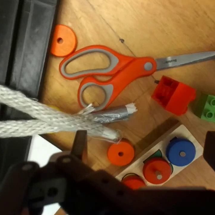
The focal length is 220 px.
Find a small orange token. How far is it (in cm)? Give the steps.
Pixel: (121, 159)
Edges: (108, 159), (134, 147)
Size in pixels = sqrt((134 - 108)^2 + (159 - 147)^2) = 29 px
Physical size: about 3.8 cm
Depth = focal length * physical size / size in pixels = 220 * 3.8 / 29 = 28.8 cm
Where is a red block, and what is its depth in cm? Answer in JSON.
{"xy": [173, 95], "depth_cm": 22.2}
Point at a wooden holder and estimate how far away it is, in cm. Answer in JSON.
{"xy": [184, 131], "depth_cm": 28.4}
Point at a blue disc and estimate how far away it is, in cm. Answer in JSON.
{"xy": [180, 147], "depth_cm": 27.8}
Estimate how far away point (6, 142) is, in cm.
25.8
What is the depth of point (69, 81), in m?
0.276
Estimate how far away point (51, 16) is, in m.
0.230
